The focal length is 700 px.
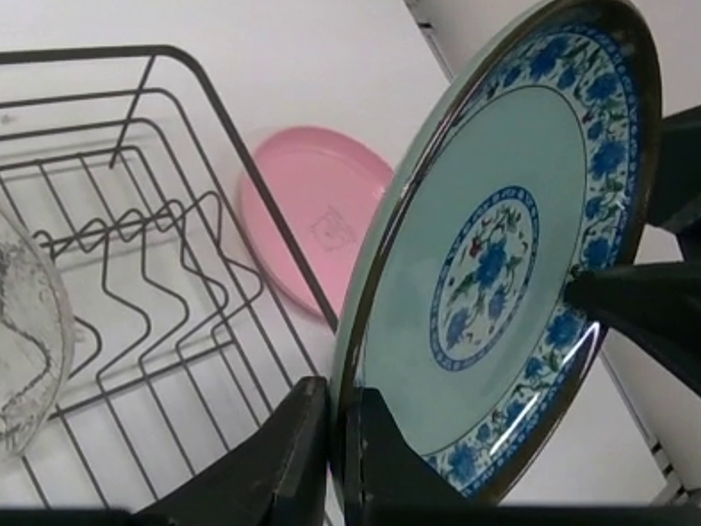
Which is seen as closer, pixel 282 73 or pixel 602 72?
pixel 602 72

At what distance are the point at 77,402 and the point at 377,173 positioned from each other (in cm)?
36.4

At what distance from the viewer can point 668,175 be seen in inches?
10.88

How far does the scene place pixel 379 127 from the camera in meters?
0.759

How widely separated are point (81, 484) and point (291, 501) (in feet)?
1.332

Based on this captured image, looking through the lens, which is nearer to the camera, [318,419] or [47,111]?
[318,419]

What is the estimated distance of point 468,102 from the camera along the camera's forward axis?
0.453 ft

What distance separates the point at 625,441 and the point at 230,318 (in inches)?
19.02

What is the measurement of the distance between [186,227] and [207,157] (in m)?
0.076

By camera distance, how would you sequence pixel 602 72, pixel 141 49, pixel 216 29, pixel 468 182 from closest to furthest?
pixel 468 182
pixel 602 72
pixel 141 49
pixel 216 29

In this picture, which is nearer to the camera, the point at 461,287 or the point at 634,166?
the point at 461,287

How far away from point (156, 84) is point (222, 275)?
0.590 feet

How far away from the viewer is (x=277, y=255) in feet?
1.966

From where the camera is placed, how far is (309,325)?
0.591 m

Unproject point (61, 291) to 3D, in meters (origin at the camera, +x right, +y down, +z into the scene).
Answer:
(-0.146, 0.015, 0.355)

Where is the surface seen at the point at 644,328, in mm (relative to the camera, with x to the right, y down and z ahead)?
(99, 22, 231)

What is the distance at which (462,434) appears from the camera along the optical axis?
204 mm

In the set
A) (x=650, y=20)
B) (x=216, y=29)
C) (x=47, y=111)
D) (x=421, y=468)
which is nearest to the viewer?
(x=421, y=468)

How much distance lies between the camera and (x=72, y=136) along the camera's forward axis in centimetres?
54.7

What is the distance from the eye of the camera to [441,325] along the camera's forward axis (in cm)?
17.7

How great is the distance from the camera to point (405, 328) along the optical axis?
165 millimetres

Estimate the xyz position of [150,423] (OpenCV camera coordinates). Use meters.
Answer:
(-0.138, 0.111, 0.478)

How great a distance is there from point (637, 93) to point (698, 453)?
2.518 feet
